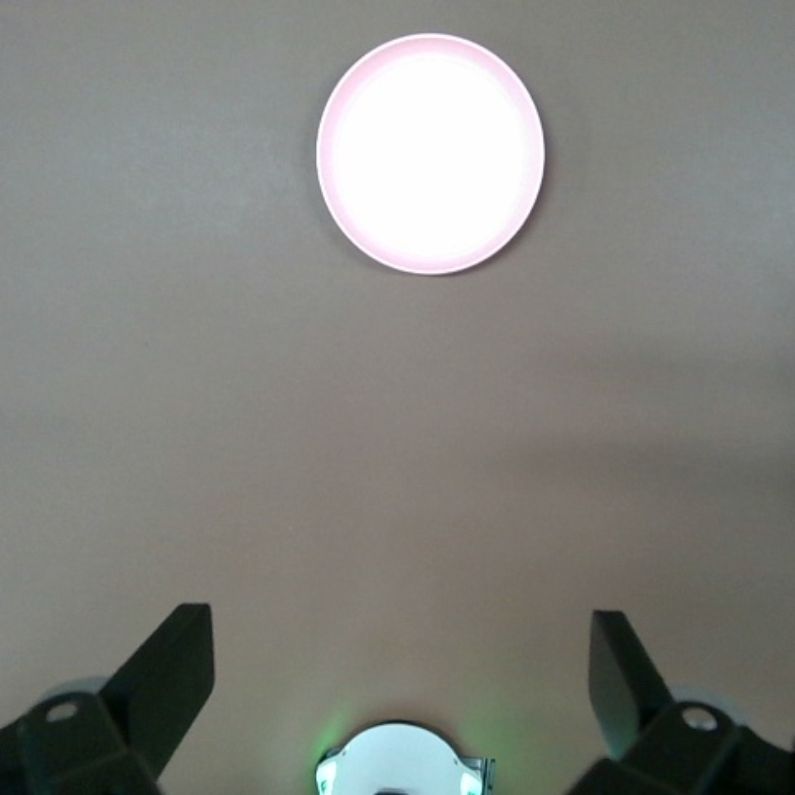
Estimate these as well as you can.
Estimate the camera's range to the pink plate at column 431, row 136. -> Its depth is about 22.3 inches.
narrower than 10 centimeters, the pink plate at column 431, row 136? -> no
